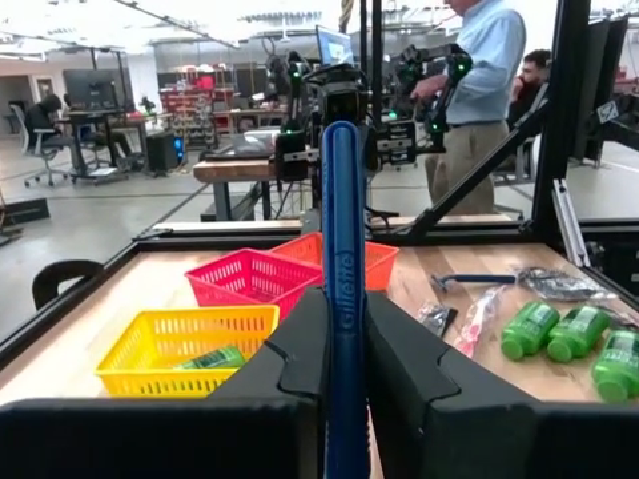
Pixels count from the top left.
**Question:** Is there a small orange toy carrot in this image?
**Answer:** no

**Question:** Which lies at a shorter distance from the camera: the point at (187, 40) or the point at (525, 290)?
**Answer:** the point at (525, 290)

